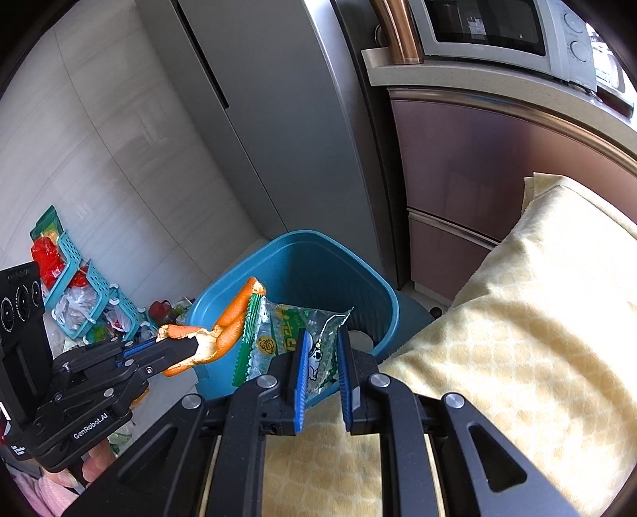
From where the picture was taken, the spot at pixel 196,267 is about 128.6 centimetres away.
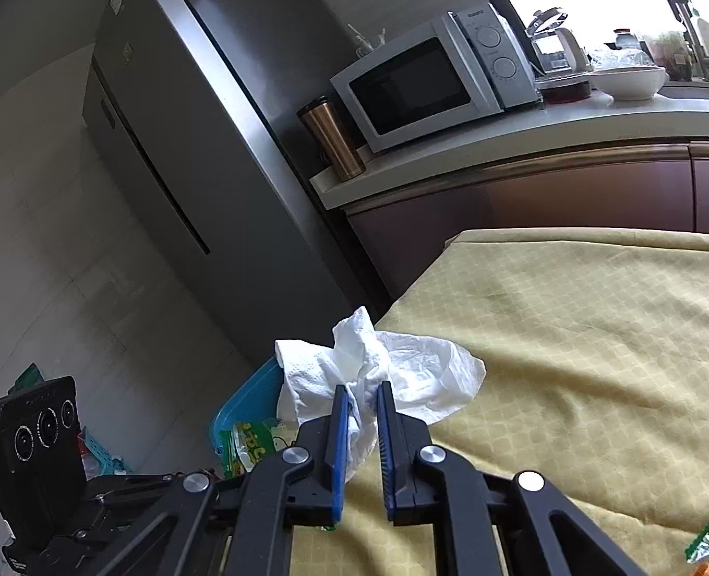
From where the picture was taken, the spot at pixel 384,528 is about 14.7 centimetres away.
